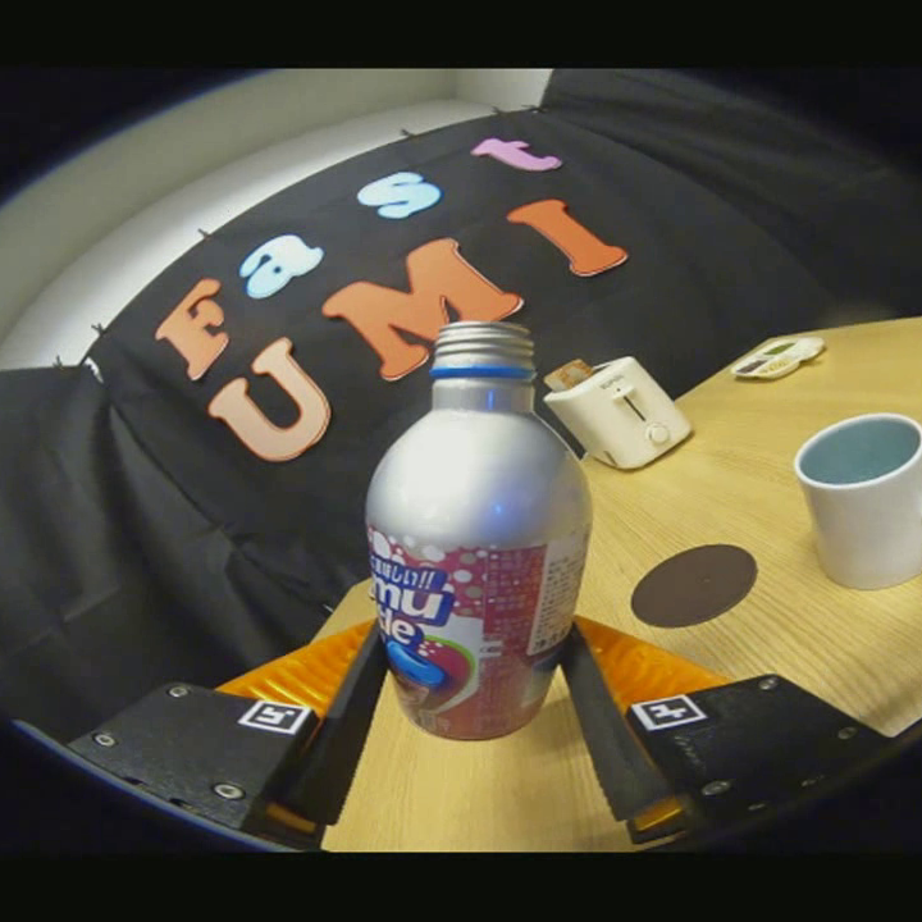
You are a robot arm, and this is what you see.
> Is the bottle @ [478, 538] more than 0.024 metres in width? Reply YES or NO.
YES
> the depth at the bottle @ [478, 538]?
3.7 inches
